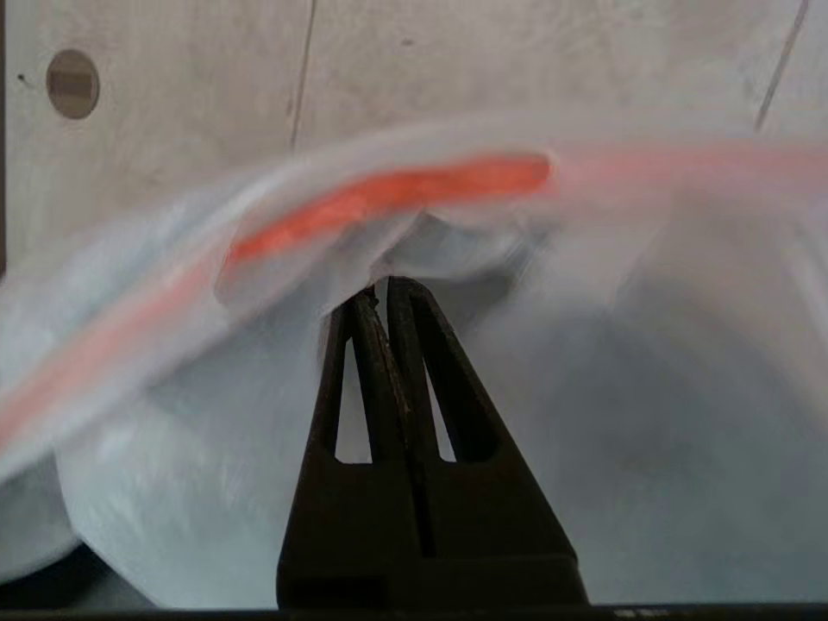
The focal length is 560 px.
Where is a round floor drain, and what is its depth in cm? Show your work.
Position in the image: (72, 72)
Opposite edges: (72, 49), (72, 118)
Span in the image = 118 - 49 = 69 px
True span ≈ 6.0 cm
Distance from the camera = focal length · true span / span in the image = 560 · 6.0 / 69 = 48.7 cm
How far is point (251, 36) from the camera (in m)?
0.44
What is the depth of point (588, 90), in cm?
36.8
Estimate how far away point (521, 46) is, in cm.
37.6
